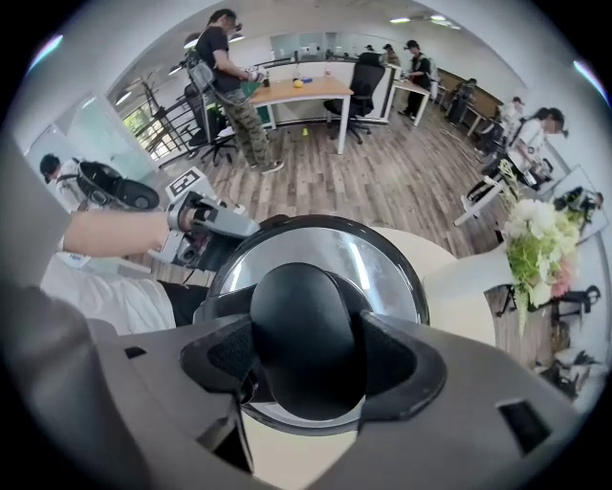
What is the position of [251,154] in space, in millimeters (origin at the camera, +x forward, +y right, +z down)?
(1521, -699, -1093)

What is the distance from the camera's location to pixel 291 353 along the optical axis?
8.7 centimetres

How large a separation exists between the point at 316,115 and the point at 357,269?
111.44 inches

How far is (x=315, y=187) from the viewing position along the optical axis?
4.788 ft

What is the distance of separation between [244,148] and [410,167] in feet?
6.915

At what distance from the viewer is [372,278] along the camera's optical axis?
12.7 cm

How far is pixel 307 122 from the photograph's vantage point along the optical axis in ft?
6.676

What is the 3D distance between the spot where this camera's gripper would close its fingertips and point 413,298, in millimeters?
113

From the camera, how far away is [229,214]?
15.9 cm

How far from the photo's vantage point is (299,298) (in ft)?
0.306

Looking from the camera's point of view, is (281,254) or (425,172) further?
(425,172)

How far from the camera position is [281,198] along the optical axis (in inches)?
56.09

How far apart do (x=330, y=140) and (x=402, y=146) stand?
1.115 meters

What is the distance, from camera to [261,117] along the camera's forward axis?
1.850 meters

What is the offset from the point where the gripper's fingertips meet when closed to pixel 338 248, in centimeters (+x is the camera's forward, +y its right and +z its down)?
(3.2, 3.7, -4.9)

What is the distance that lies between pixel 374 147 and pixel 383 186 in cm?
78.5

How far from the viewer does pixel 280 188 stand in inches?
58.44

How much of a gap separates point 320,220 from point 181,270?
5.614 feet

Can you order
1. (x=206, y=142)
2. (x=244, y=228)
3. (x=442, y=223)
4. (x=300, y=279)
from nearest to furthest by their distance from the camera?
(x=300, y=279) → (x=244, y=228) → (x=442, y=223) → (x=206, y=142)

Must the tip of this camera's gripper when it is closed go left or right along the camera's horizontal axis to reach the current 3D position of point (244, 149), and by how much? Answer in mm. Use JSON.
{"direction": "left", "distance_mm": 755}

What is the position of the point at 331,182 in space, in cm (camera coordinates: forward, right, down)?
(147.3, 24.7, -66.9)

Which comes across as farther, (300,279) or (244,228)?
(244,228)

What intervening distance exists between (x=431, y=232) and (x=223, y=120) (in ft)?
9.834

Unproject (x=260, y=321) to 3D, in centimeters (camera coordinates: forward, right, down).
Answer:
(9.3, -3.4, 5.5)

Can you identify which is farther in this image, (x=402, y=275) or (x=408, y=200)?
(x=408, y=200)

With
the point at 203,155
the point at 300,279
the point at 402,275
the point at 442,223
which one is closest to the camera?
the point at 300,279
